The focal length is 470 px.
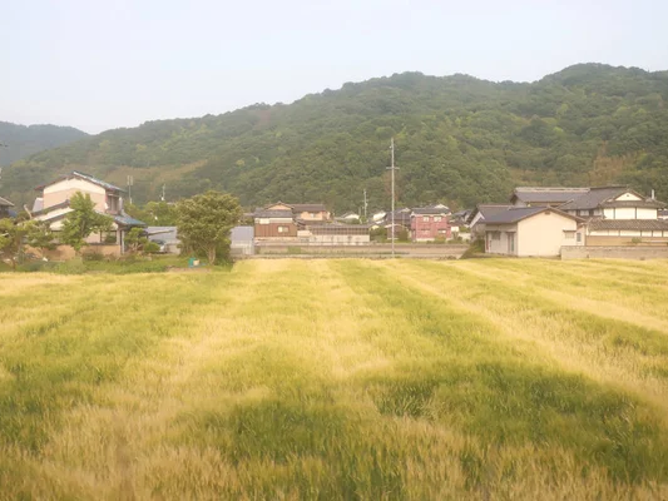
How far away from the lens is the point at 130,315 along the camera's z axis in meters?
9.94

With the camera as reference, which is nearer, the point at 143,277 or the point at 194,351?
the point at 194,351

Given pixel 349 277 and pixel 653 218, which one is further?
pixel 653 218

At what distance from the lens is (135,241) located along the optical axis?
1263 inches

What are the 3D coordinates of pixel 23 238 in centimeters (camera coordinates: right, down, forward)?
(-1874, -71, 2785)

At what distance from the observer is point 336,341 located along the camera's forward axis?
303 inches

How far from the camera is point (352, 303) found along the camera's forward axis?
11.9 meters

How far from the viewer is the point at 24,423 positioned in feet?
13.4

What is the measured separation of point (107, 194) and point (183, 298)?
29.7m

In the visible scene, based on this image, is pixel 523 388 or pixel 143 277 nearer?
pixel 523 388

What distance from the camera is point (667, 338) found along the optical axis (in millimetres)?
7607

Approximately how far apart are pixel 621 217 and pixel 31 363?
52.0 meters

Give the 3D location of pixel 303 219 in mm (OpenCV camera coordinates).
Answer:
(-5099, -5173, 78924)

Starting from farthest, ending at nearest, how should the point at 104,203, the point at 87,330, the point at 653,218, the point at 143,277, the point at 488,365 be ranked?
the point at 653,218, the point at 104,203, the point at 143,277, the point at 87,330, the point at 488,365

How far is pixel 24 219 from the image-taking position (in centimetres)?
2848

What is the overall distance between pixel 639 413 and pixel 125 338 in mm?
7054

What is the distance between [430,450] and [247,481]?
141 centimetres

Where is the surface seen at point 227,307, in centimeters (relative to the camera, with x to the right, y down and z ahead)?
(-260, 139, 1137)

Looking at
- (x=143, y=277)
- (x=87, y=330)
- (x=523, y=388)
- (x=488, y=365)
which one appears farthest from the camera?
(x=143, y=277)

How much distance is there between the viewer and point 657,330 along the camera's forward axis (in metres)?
8.30

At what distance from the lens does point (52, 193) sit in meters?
36.6

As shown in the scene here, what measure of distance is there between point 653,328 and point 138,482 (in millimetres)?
8796

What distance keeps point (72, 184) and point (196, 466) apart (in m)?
39.1
